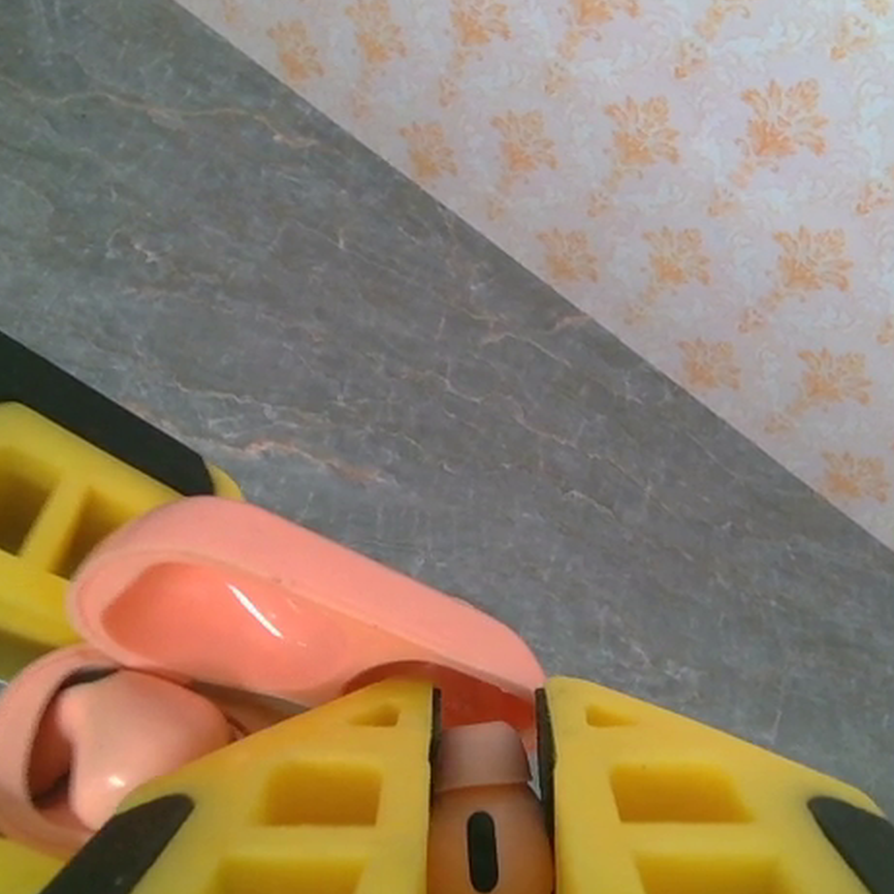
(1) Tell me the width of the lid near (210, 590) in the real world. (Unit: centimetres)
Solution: Approximately 2.0 centimetres.
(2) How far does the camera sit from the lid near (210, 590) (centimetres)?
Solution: Close to 8.3 centimetres.
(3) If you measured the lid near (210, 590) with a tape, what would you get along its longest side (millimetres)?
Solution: Estimated 54 millimetres.
